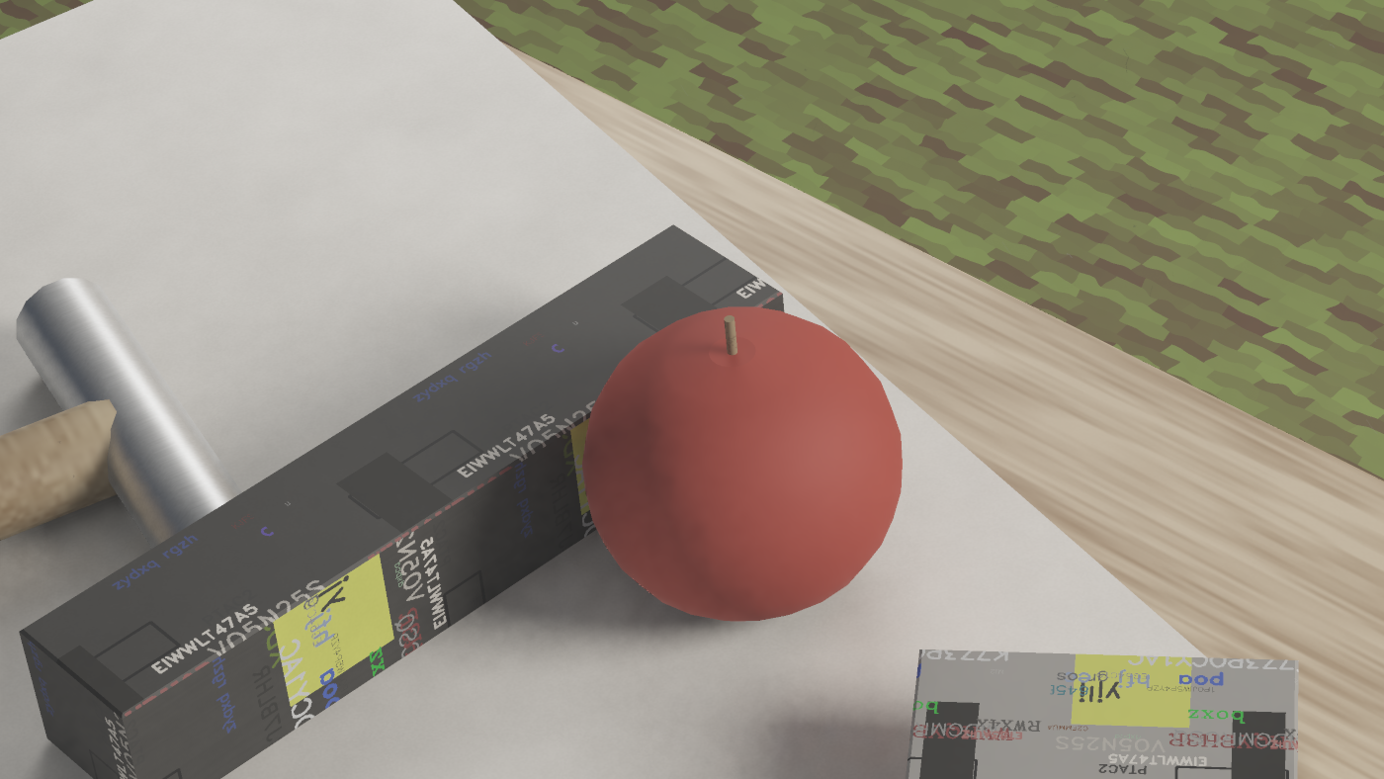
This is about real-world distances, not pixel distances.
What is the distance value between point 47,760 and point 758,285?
215 mm

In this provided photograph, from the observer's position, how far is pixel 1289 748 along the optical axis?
0.884m

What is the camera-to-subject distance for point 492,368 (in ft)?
3.244

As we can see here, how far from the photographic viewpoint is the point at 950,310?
105.1 centimetres

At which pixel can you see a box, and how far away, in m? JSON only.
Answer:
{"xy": [360, 539], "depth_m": 0.944}

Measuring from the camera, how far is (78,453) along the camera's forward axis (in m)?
1.001

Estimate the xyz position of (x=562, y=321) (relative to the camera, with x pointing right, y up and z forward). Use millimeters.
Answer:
(-33, 17, 1000)

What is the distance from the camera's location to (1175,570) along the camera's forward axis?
0.969 meters

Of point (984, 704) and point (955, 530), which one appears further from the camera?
point (955, 530)

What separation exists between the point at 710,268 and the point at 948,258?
3.535 feet

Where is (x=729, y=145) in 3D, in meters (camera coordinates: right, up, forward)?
(0.020, 0.134, 2.170)

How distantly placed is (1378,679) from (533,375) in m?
0.221

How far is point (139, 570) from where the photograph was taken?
94.2 cm

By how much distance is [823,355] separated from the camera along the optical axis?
0.938 meters

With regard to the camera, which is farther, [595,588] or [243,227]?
[243,227]

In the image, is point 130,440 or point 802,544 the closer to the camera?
point 802,544

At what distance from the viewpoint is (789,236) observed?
1.081 meters

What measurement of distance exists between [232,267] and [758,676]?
224 millimetres
